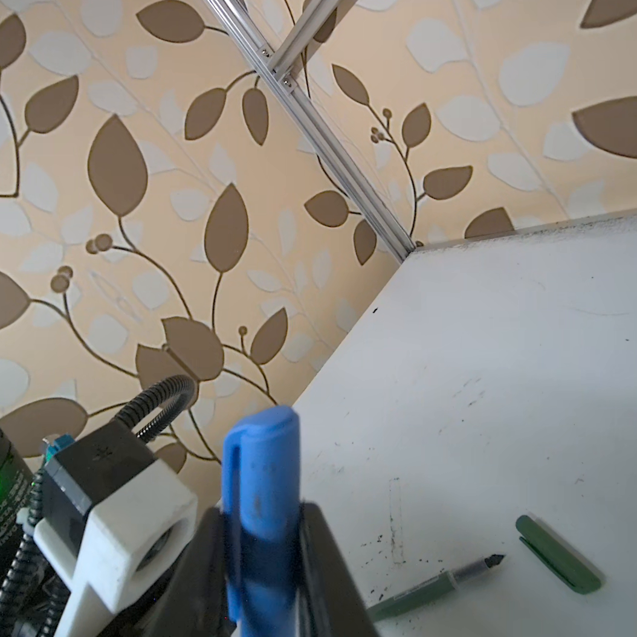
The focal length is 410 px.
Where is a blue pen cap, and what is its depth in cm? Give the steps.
Location: (261, 446)
Endpoints: (226, 537), (297, 537)
Size in pixels = 297 - 226 = 71 px
Actual size: about 1.5 cm
Depth = focal length * actual size / size in pixels = 410 * 1.5 / 71 = 8.7 cm
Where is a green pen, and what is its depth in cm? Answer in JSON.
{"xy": [442, 584], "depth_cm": 31.8}
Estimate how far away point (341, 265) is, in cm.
83.1
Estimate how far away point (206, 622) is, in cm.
7.0
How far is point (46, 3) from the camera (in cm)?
64.6
